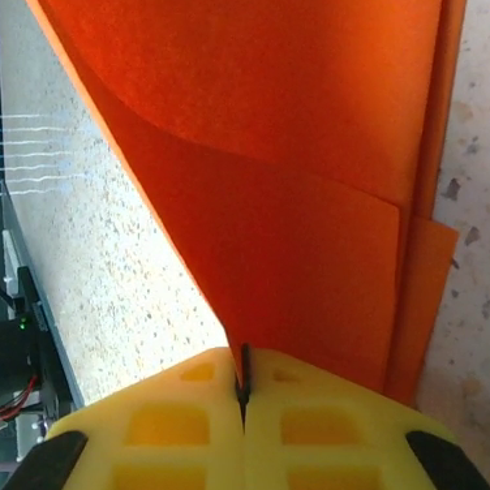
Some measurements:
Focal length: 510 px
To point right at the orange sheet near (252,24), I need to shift zero centimetres to the right and six centimetres up.
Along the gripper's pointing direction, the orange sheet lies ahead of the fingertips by one centimetre.
